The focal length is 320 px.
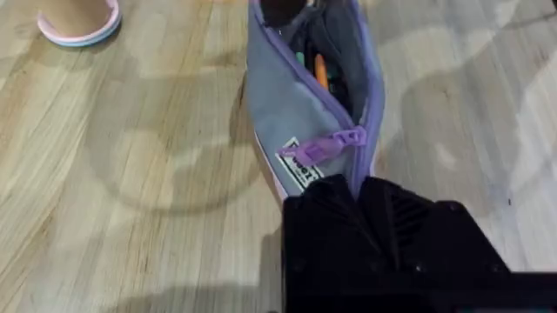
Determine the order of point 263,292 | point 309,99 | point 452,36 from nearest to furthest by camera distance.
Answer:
point 309,99, point 263,292, point 452,36

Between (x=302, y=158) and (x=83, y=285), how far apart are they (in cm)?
18.4

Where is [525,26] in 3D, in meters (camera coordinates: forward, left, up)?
(0.381, -0.300, 0.160)

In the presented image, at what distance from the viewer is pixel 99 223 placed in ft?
0.82

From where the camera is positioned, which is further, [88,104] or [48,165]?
[88,104]

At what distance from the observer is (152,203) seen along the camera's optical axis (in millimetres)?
260

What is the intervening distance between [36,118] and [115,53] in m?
0.10

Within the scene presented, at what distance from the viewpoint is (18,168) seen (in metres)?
0.27

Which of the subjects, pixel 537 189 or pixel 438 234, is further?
pixel 537 189

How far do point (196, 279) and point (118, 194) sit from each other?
0.10 m

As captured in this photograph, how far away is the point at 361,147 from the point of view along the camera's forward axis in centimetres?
18.5

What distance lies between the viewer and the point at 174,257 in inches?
9.56

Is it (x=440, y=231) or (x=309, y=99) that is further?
(x=309, y=99)

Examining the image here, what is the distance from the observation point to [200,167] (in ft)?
0.91

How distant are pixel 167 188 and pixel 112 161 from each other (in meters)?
0.06

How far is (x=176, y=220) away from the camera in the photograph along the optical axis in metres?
0.26

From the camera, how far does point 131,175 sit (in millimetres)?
270

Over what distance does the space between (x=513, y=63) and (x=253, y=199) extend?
1.072ft

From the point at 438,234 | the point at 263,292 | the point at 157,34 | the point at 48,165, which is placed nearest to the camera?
the point at 438,234

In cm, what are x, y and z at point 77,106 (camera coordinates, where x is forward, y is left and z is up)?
(29.8, 18.6, 5.0)

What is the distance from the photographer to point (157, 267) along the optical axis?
239mm

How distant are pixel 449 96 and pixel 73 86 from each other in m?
0.38

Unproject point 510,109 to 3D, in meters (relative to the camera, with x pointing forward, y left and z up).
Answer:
(0.324, -0.240, 0.052)
